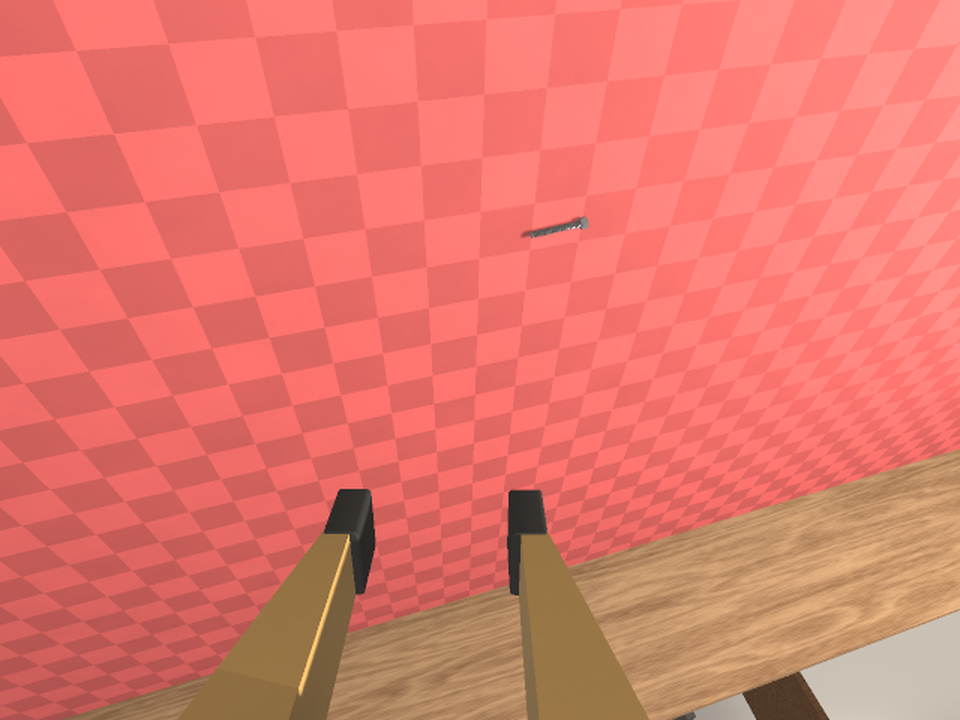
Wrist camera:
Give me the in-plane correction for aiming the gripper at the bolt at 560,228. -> right: 0.055m, up: 0.031m
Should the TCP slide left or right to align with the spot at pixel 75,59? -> left
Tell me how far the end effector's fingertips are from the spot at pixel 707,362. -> roughly 0.393m
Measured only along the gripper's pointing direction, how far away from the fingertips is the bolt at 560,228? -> roughly 0.211m
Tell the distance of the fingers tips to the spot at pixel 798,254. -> roughly 0.378m
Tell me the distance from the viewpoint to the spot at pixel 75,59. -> roughly 0.209m
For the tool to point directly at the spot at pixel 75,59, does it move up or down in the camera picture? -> up
